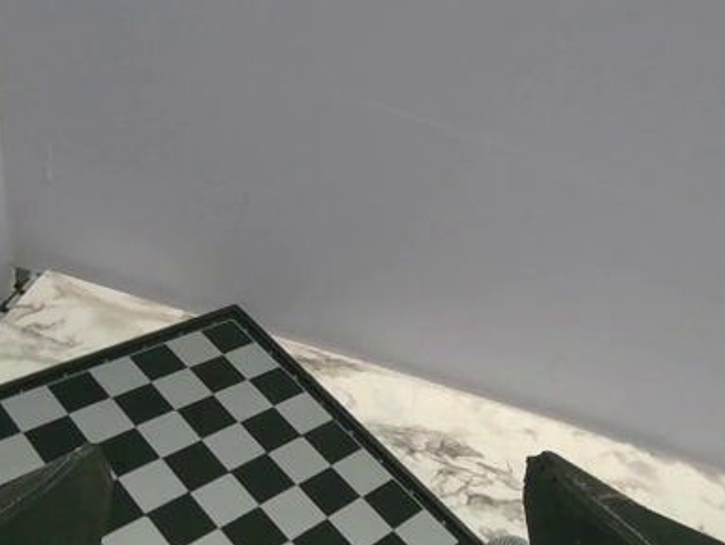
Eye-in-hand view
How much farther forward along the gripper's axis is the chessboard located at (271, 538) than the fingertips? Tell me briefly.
Something like 16.3 cm.

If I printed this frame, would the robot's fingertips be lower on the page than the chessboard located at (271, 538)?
No.

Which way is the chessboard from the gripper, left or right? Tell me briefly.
Left, as far as I can tell.

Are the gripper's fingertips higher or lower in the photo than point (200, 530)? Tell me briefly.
In the photo, the gripper's fingertips appear higher than point (200, 530).

